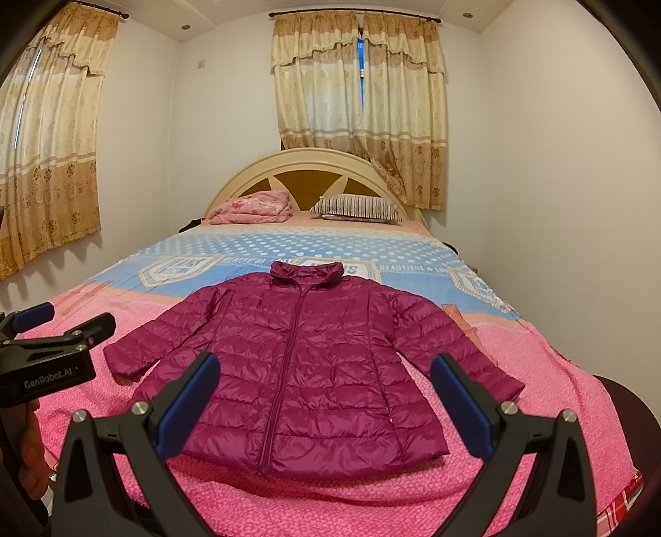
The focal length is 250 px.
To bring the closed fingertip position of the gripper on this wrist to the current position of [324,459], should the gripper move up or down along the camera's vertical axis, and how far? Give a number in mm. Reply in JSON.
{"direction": "down", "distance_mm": 163}

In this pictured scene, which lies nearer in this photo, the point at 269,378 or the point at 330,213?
the point at 269,378

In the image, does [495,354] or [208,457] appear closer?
[208,457]

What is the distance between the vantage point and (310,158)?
72.53 inches

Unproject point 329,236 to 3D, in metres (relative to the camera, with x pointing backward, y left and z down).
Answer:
(-1.261, -0.028, -0.231)

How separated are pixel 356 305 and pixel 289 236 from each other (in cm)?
79.9

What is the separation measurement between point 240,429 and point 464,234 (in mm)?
2210

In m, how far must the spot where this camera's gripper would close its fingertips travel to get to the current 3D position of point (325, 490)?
0.21

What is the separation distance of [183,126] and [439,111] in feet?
7.63

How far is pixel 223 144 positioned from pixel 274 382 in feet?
7.28

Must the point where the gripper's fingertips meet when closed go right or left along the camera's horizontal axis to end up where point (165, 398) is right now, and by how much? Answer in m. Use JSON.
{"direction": "left", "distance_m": 0.057}

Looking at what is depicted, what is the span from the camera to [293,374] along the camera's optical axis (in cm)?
36.7

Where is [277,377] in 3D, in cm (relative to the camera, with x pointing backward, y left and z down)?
(-36.1, 7.2, 14.5)

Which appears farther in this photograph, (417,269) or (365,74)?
(365,74)

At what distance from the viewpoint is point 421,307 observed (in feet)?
1.72

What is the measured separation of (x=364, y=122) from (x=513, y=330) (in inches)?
71.32

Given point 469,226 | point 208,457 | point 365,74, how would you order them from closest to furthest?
point 208,457
point 365,74
point 469,226

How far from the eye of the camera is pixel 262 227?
1469 millimetres

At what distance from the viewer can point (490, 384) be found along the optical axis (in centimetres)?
30.8

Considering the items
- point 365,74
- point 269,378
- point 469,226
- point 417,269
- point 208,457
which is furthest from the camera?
point 469,226

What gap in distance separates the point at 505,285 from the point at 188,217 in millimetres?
2848

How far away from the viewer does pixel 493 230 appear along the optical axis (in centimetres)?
173.0

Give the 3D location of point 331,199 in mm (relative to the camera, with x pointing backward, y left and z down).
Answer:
(-1698, -50, -572)

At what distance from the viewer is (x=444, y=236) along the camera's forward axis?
1975mm

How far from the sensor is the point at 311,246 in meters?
1.08

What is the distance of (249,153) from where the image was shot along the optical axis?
190.2cm

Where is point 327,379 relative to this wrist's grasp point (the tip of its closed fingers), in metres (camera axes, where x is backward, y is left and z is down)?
(-0.227, -0.004, 0.109)
